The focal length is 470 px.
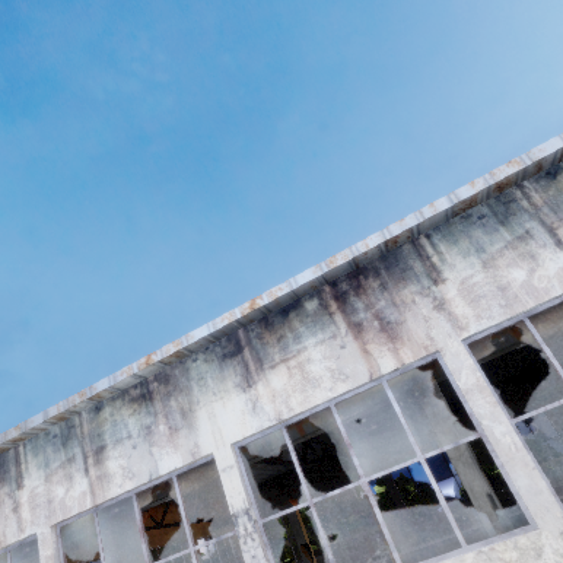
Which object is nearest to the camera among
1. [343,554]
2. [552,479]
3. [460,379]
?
[460,379]

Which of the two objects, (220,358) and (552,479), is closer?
(220,358)

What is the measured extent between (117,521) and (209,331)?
6.05 metres

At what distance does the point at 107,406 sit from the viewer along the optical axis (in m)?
8.94

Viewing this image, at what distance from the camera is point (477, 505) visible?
28.5ft

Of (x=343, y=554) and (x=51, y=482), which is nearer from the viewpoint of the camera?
(x=51, y=482)

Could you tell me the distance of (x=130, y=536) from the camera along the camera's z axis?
35.3 feet

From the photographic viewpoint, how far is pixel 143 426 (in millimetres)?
8483

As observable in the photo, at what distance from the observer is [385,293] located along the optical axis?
787 cm

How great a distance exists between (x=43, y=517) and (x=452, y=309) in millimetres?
8484

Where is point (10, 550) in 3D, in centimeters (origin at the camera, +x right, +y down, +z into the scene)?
(-549, 548, 866)

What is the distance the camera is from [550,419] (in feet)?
72.5

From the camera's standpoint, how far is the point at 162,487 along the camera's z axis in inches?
431

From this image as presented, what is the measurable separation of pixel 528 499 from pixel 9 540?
9.28 m

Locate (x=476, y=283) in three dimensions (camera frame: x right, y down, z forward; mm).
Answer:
(2972, 86, 7438)

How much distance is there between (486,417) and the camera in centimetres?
665

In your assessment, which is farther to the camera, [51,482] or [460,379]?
[51,482]

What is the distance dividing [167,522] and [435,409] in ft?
49.0

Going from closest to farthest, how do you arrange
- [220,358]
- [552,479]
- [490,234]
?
[490,234]
[220,358]
[552,479]

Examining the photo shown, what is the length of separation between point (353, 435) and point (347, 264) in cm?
1701

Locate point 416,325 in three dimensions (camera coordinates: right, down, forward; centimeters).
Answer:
(210, 75, 750)

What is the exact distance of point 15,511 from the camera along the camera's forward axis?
28.7 ft

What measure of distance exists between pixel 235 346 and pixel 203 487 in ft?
52.6
